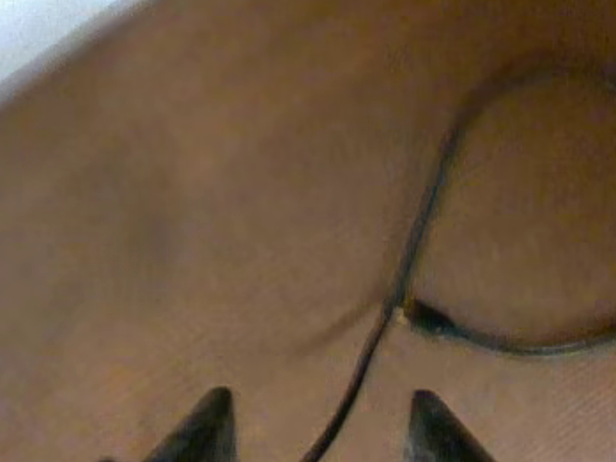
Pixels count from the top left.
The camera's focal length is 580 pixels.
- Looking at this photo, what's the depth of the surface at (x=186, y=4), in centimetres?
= 40.2
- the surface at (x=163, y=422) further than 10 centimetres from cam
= yes
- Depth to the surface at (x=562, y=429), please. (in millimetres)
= 276
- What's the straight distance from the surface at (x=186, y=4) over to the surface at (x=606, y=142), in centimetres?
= 28.8
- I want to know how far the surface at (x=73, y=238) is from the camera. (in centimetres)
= 36.6
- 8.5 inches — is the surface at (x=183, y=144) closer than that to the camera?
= no
